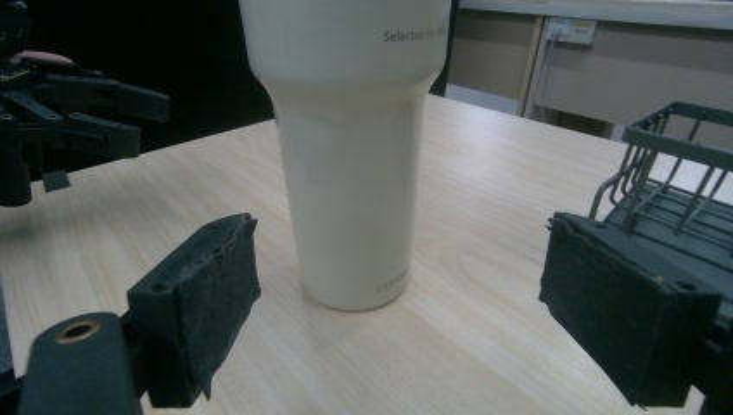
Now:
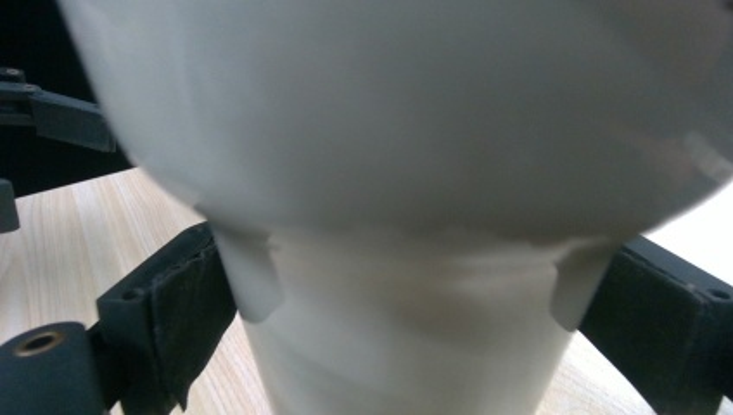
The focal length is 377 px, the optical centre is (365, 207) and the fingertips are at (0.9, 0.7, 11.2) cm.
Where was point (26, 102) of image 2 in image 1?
[112, 91]
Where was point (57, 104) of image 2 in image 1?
[134, 89]
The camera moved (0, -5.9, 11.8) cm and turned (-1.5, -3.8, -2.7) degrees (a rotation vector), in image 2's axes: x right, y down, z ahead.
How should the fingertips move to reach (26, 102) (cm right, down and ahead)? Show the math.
In image 1: (112, 91)
Lens distortion: small
With the camera's turn undone = (112, 91) rotated by (1.5, 3.8, 2.7) degrees = (150, 74)
Parallax in x = 150 − 26 = 124 px
Pixels from centre = 150 − 365 = -215 px
Depth = (focal length × move right − pixels from centre × move ahead) ÷ parallax = (377 × 0 − (-215) × 11.8) ÷ 124 = (0 − (-2537)) ÷ 124 = 2537 ÷ 124 = 20.5 cm
Right of the camera ≈ -18.6 cm
Down from the camera ≈ -5.7 cm
From the fingertips = (right, down, depth) − fingertips = (-18.6, -5.7, 20.5) − (0.9, 0.7, 11.2) = (-19.5, -6.4, 9.3) cm
If I closed now, would that point be between the fingertips? no
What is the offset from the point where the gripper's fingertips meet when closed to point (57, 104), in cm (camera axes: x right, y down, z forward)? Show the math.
In image 1: (134, 89)
Lens distortion: small
With the camera's turn undone = (134, 89) rotated by (1.5, 3.8, 2.7) degrees = (171, 73)
Parallax in x = 171 − 57 = 114 px
Pixels from centre = 171 − 365 = -194 px
Depth = (focal length × move right − pixels from centre × move ahead) ÷ parallax = (377 × 0 − (-194) × 11.8) ÷ 114 = (0 − (-2289.2)) ÷ 114 = 2289.2 ÷ 114 = 20.1 cm
Right of the camera ≈ -16.6 cm
Down from the camera ≈ -5.5 cm
From the fingertips = (right, down, depth) − fingertips = (-16.6, -5.5, 20.1) − (0.9, 0.7, 11.2) = (-17.5, -6.2, 8.9) cm
If I closed now, would that point be between the fingertips? no
